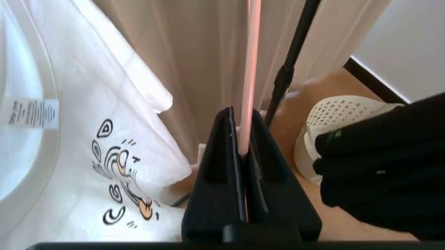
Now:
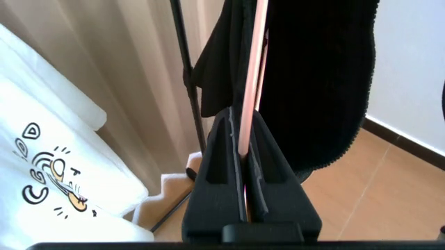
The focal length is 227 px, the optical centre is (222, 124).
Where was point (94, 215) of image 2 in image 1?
[157, 219]
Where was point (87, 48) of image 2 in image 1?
[161, 14]
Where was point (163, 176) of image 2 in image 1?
[200, 145]
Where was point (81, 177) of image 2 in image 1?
[139, 163]
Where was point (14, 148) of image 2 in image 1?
[92, 158]
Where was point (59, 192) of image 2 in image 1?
[132, 203]
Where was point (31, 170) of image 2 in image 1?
[110, 187]
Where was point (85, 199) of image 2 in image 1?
[150, 202]
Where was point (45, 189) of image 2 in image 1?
[123, 208]
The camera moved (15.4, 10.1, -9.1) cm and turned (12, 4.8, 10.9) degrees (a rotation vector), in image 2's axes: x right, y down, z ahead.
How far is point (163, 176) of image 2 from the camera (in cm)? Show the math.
Same point in image 1: (200, 145)
Lens distortion: small
Without the rotation = (200, 145) rotated by (-12, -4.8, -10.9) degrees = (189, 201)
Shift in x = 189 - 163 = 26 px
Pixels from centre = 189 - 222 = -33 px
Depth = (focal length * move right - pixels from centre * move ahead) / shift = (227 * 15.4 - (-33) * (-9.1)) / 26 = (3495.8 - 300.3) / 26 = 3195.5 / 26 = 122.9 cm
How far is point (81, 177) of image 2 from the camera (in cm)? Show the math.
Same point in image 1: (139, 163)
Lens distortion: small
Without the rotation = (139, 163) rotated by (-12, -4.8, -10.9) degrees = (125, 236)
Shift in y = 236 - 177 = 59 px
Pixels from centre = 236 - 124 = 112 px
Depth = (focal length * move down - pixels from centre * move ahead) / shift = (227 * 10.1 - 112 * (-9.1)) / 59 = (2292.7 - (-1019.2)) / 59 = 3311.9 / 59 = 56.1 cm
